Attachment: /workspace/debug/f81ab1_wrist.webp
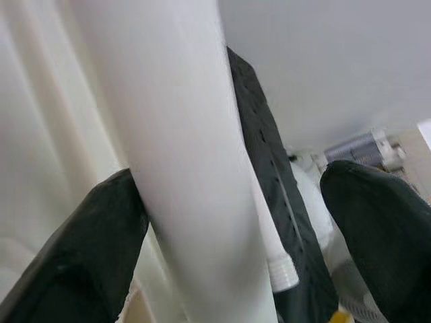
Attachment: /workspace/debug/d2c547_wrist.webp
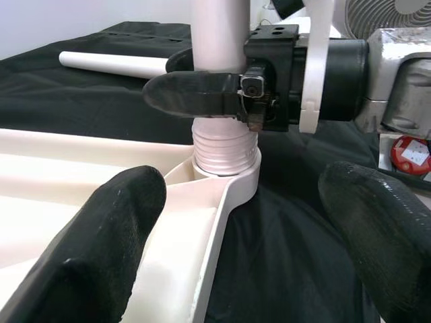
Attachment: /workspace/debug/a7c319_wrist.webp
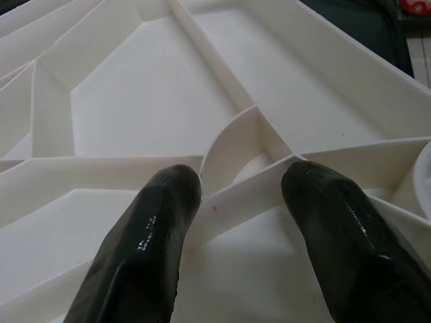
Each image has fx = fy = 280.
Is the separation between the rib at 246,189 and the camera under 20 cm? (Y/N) Y
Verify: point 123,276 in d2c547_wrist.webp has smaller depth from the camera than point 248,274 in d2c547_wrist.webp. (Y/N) Y
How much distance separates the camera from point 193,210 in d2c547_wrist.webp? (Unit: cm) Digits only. 18
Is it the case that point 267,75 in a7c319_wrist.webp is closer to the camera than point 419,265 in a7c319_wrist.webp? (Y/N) N
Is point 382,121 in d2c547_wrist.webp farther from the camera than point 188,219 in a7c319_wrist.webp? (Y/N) Y
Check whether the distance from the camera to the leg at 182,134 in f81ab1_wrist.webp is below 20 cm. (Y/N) Y
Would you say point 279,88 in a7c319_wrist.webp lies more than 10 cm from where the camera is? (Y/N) Y
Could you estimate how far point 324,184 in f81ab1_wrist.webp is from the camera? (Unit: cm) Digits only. 10
